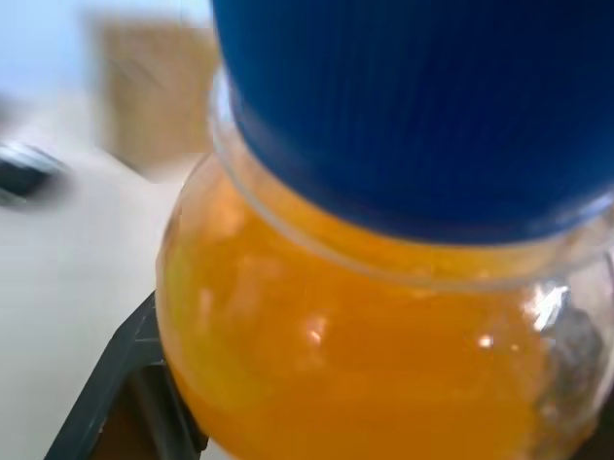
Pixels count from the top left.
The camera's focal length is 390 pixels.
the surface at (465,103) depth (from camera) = 135 millimeters
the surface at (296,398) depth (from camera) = 56 millimeters
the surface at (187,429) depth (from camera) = 69 millimeters
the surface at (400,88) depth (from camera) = 140 millimeters
